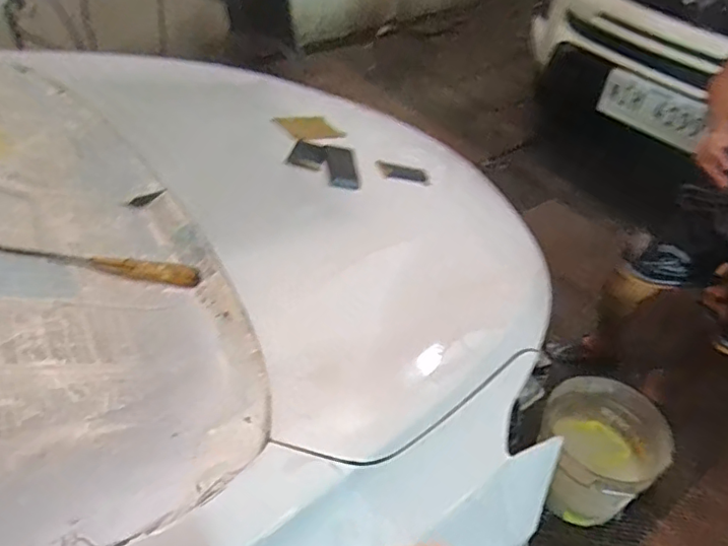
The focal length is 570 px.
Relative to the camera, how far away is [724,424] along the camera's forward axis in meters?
1.86

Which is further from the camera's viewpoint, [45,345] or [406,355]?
[406,355]

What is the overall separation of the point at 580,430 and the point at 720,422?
56.6cm

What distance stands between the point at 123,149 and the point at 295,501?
2.461 feet

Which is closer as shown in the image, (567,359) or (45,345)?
(45,345)

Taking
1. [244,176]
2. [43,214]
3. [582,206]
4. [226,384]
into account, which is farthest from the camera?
[582,206]

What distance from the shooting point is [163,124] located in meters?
1.26

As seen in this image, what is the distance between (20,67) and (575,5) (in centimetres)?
186.8

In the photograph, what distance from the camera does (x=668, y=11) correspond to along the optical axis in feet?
6.24

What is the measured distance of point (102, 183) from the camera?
0.96 meters

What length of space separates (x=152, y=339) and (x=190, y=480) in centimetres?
21.1

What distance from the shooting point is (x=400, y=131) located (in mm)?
1526

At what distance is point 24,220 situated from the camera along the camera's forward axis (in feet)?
2.62

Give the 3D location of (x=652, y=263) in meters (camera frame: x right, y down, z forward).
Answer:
(0.753, -0.025, 1.482)

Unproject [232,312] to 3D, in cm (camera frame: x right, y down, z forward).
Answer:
(-19.2, 5.7, 82.5)

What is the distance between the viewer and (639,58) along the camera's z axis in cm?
202.6

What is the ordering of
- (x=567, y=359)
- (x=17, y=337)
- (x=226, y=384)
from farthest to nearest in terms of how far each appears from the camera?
(x=567, y=359), (x=226, y=384), (x=17, y=337)

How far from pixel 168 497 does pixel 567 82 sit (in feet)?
7.90

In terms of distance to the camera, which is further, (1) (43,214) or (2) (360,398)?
(1) (43,214)

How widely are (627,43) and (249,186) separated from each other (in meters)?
1.66

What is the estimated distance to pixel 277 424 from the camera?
67.0 centimetres

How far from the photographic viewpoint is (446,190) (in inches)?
49.99

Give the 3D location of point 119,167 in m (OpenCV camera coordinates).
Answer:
(-0.431, -0.185, 1.001)
